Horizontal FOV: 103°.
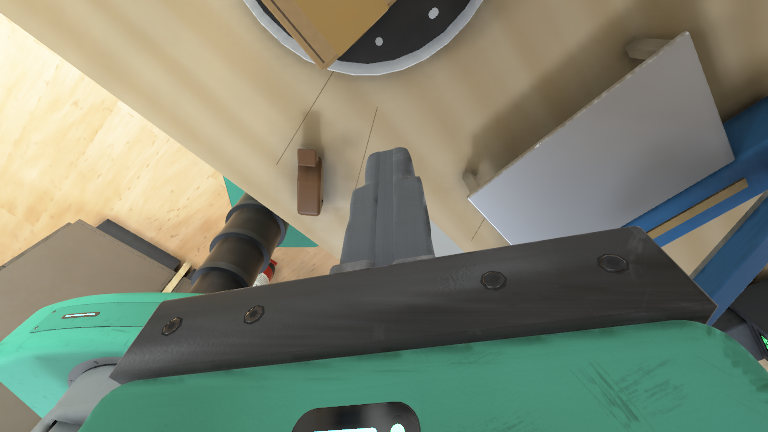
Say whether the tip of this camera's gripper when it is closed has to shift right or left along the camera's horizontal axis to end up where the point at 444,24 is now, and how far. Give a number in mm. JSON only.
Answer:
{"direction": "right", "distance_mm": 42}

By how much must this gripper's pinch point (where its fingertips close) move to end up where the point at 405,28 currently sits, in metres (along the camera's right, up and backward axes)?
(0.013, 0.118, -0.083)

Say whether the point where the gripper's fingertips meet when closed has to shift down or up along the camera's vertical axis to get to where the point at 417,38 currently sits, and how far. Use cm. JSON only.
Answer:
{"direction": "up", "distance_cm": 11.3}

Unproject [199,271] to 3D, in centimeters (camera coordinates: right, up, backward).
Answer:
(-38.4, -11.5, -64.1)

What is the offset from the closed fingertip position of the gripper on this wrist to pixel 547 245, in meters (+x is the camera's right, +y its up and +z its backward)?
(0.029, -0.030, 0.089)

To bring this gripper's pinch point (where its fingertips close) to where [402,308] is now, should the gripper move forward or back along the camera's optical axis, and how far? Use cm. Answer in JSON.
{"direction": "back", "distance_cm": 9.2}

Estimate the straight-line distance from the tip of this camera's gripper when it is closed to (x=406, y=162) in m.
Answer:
0.021

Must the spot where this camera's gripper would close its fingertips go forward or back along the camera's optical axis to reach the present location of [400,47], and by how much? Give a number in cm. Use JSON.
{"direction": "forward", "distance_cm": 8.9}

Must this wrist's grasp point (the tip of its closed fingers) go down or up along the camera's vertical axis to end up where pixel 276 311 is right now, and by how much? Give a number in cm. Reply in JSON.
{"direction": "down", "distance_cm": 4.4}

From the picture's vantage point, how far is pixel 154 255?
143.1 centimetres

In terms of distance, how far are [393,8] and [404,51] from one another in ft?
0.097

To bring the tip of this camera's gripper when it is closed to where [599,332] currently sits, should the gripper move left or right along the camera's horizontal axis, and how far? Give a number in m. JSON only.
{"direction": "right", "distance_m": 0.029}

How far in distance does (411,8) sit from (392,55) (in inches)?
1.32

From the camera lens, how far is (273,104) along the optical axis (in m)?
0.294

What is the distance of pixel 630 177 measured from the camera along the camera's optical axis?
0.942 feet

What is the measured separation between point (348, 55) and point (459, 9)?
0.089m

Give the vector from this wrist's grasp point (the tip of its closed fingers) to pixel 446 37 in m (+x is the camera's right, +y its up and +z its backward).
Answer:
(0.046, 0.119, -0.095)

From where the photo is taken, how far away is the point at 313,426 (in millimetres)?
45

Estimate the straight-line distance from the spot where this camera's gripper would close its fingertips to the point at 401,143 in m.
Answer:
0.174

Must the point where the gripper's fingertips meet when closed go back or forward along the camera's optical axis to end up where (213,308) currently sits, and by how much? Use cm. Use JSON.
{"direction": "back", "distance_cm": 7.9}
